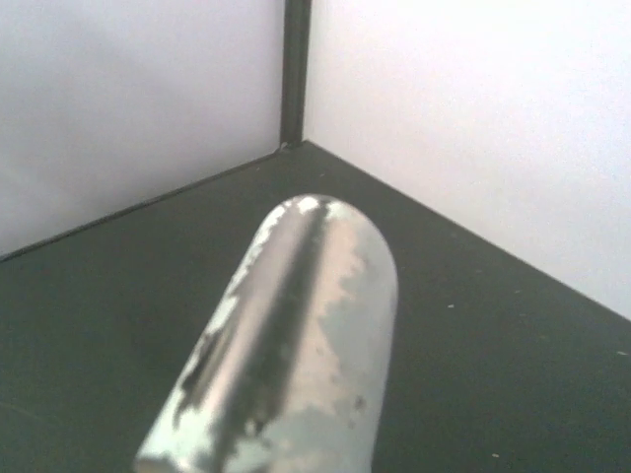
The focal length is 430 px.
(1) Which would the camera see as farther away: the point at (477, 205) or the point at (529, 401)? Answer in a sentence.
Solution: That would be the point at (477, 205).
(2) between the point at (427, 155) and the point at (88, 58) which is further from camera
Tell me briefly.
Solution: The point at (427, 155), I'd say.
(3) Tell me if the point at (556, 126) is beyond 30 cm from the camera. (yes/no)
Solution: Yes.
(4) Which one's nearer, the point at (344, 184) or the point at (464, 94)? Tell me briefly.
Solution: Should be the point at (464, 94).
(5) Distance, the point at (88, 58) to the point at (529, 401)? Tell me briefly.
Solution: About 57.4 cm.
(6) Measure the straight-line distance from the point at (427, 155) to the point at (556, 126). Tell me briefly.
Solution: Just about 15.9 cm.
